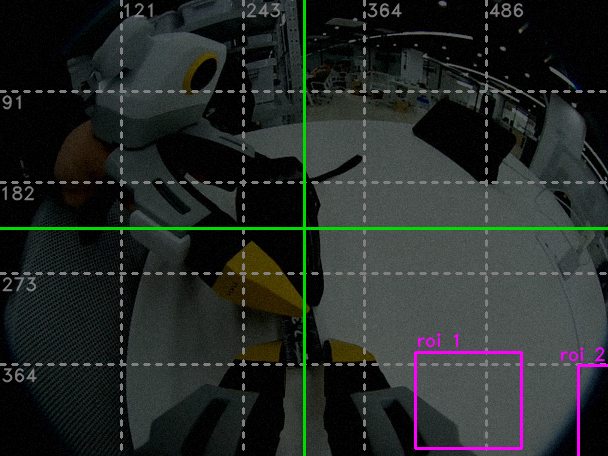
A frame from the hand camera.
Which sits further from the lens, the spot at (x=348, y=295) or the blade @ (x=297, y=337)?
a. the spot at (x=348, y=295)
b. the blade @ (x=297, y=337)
a.
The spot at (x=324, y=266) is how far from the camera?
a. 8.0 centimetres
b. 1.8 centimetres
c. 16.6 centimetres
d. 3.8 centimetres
c.
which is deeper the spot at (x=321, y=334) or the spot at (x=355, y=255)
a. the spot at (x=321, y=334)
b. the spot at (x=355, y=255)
b.
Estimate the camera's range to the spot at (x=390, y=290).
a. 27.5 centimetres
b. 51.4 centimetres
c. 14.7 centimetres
c.
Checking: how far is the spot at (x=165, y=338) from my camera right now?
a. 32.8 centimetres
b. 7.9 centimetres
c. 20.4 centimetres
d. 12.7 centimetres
d.
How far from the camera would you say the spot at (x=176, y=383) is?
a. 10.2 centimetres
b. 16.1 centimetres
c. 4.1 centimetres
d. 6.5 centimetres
a.
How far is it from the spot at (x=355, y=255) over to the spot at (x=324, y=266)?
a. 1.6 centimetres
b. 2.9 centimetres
b.
